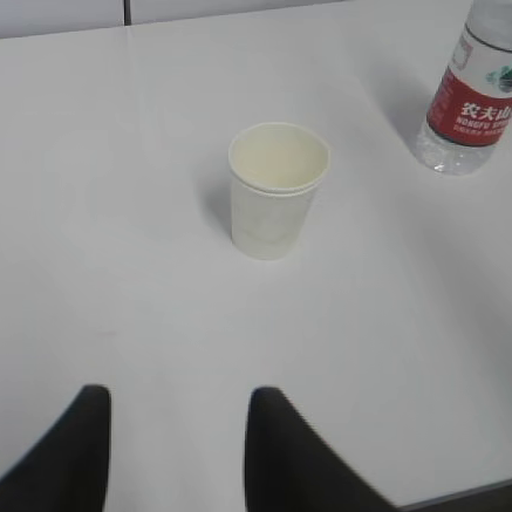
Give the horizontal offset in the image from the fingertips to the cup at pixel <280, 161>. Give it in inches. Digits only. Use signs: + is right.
+3.1
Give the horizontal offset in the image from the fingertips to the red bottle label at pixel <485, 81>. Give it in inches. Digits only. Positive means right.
+9.3
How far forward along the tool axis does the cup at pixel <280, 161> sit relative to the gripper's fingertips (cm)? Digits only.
33.7
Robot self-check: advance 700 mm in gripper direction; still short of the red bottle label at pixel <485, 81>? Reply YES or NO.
NO
